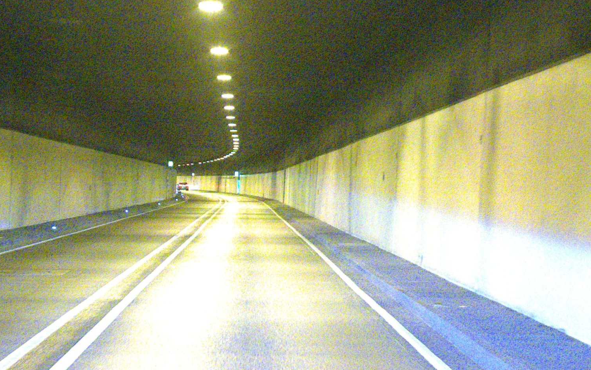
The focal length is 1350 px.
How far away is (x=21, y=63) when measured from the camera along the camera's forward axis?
36.3 m

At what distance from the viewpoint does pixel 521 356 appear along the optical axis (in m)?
11.8

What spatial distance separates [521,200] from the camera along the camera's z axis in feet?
51.7

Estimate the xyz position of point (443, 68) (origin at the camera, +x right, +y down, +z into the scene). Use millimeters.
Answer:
(2518, -1967, 22996)

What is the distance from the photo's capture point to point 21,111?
36490 mm

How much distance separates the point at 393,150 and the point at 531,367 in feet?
64.3

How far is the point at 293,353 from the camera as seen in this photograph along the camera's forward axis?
42.0ft

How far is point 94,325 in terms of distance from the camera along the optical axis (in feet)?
49.2

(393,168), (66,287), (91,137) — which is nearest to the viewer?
(66,287)

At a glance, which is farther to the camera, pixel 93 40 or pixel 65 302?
pixel 93 40

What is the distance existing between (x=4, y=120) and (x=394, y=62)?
1013 centimetres

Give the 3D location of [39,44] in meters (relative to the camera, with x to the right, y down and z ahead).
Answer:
(-6.17, -3.37, 32.53)

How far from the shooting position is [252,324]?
50.7ft

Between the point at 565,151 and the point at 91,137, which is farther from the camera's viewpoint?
the point at 91,137

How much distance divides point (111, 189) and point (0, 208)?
1017 inches

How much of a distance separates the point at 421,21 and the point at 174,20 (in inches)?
195

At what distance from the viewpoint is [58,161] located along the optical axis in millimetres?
43597

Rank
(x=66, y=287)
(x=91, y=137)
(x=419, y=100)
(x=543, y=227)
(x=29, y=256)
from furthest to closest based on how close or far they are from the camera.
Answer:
1. (x=91, y=137)
2. (x=29, y=256)
3. (x=419, y=100)
4. (x=66, y=287)
5. (x=543, y=227)

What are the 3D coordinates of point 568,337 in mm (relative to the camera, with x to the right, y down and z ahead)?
(2632, 1453, 13027)

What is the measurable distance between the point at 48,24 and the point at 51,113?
13.9 m

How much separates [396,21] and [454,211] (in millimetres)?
6973

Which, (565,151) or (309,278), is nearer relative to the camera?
(565,151)

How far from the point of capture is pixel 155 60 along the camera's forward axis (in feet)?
119
